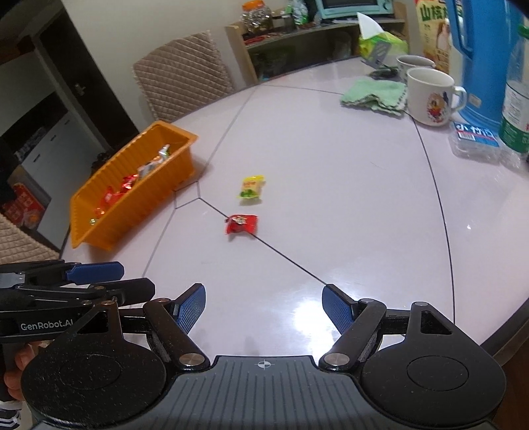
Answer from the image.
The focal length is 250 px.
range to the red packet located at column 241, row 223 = 295 millimetres
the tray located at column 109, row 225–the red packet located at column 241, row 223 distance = 228 millimetres
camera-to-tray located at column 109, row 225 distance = 343 millimetres
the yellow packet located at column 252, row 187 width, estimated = 28 millimetres
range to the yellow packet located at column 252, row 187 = 332 millimetres
